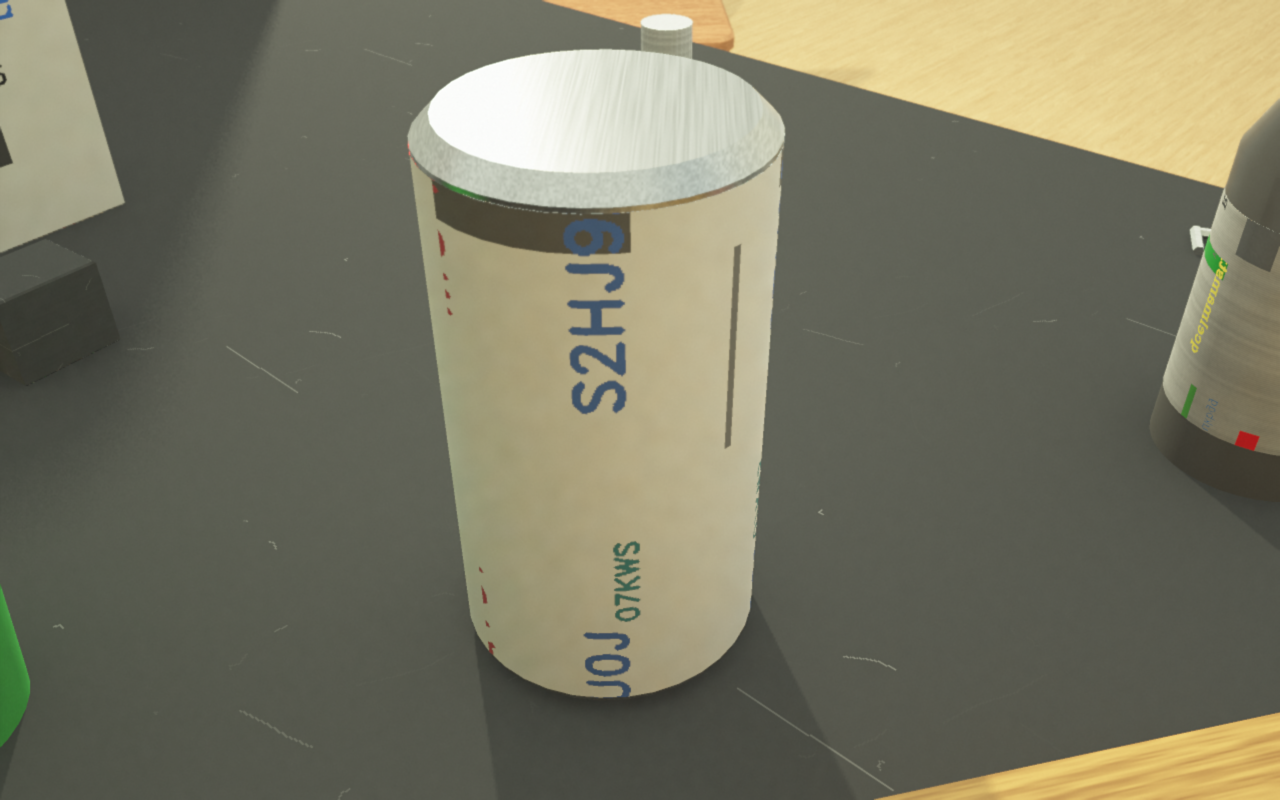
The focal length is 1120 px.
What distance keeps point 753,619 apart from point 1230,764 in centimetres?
11.2

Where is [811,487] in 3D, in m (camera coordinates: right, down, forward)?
(0.046, 0.023, 0.300)

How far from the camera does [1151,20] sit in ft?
11.296

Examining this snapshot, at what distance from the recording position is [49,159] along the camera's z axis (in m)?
0.413

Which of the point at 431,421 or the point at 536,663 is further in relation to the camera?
the point at 431,421

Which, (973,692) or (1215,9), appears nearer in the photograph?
(973,692)

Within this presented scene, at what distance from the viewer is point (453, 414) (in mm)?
213

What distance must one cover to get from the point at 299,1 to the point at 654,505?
56.7 centimetres

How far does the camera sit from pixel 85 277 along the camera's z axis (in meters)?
0.344

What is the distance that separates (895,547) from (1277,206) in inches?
4.67

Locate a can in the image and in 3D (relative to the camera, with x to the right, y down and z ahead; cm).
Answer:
(602, 355), at (-0.6, -0.7, 18.6)

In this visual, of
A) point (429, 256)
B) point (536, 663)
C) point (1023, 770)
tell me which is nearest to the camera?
point (1023, 770)

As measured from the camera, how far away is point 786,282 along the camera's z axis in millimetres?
390

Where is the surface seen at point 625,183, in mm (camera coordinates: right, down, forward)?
(-2, -33, 172)

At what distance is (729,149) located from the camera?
0.590 feet

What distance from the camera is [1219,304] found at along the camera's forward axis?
0.280 meters

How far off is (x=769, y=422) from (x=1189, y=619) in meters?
0.119

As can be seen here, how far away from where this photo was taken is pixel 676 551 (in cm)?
21.6
